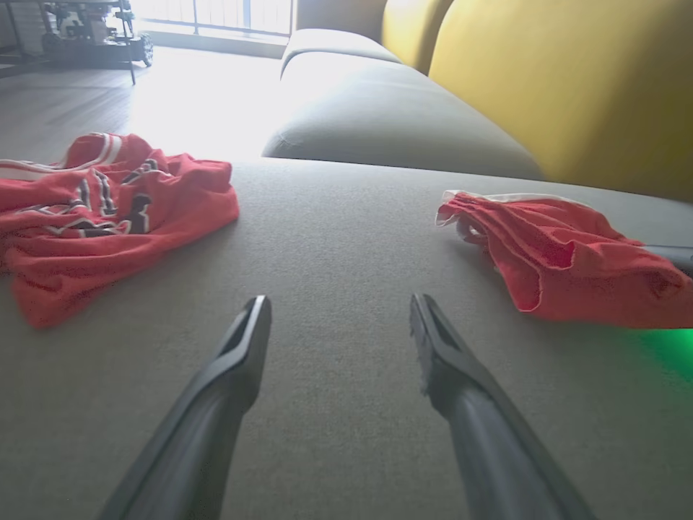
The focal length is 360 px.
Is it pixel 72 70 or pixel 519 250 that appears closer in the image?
pixel 519 250

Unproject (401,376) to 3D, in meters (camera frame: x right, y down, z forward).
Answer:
(0.032, 0.069, 0.213)

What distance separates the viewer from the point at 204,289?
0.242 metres

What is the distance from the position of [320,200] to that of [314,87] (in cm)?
63.7

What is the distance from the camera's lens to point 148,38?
2.303 metres

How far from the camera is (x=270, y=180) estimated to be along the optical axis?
38.3cm

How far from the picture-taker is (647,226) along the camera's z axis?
0.415m

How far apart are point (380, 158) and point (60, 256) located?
53.4 centimetres

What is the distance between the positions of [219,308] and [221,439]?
0.177 meters

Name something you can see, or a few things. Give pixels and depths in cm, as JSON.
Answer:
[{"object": "yellow backrest", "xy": [598, 87], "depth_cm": 61.4}, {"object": "garment", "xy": [561, 253], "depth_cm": 22.7}]

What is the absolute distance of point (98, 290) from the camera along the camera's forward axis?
0.225 metres

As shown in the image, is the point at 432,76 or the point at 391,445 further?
the point at 432,76

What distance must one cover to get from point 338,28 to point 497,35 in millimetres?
1720

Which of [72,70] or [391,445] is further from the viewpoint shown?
[72,70]

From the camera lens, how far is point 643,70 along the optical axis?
0.557 meters

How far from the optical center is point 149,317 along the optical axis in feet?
0.723

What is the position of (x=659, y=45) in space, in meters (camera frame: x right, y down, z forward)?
(0.497, -0.341, 0.535)

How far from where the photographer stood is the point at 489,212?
10.29 inches
